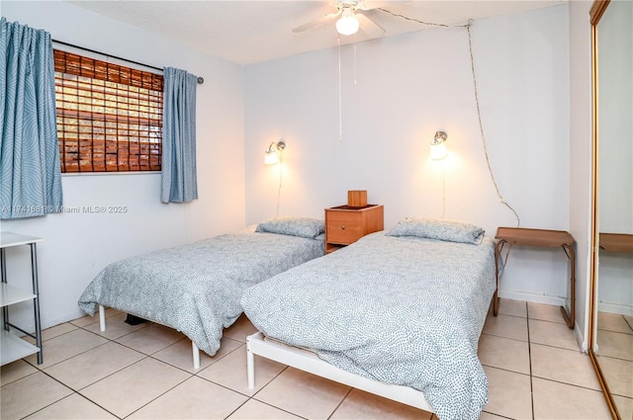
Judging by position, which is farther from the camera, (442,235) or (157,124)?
(157,124)

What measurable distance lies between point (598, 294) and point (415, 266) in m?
0.96

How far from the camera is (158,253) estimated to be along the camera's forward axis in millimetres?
2797

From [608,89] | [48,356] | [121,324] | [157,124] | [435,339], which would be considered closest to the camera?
[435,339]

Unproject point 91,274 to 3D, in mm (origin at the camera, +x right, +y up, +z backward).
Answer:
(-1825, -522, -3047)

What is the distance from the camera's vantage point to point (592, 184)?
2.13 meters

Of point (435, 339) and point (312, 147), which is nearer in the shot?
point (435, 339)

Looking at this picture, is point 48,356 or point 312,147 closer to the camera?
point 48,356

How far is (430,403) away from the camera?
1438 mm

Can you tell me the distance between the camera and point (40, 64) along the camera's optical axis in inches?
102

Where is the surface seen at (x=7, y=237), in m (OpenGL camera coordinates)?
(-1.92, -0.17, -2.34)

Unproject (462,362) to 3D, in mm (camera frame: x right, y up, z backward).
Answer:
(547, -571, -1408)

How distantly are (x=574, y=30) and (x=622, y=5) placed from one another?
3.91 ft

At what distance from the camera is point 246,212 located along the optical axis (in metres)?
4.57

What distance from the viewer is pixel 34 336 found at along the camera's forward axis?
2393 mm

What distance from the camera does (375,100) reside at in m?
3.66

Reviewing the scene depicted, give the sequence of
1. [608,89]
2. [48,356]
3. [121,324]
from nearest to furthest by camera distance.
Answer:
[608,89], [48,356], [121,324]

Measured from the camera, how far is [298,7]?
2848 millimetres

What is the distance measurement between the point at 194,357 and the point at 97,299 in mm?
951

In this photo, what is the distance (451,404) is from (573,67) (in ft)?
8.47

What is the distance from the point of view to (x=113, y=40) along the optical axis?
3.08 metres

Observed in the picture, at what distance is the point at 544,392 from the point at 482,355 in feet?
1.40

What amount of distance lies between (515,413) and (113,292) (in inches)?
97.3
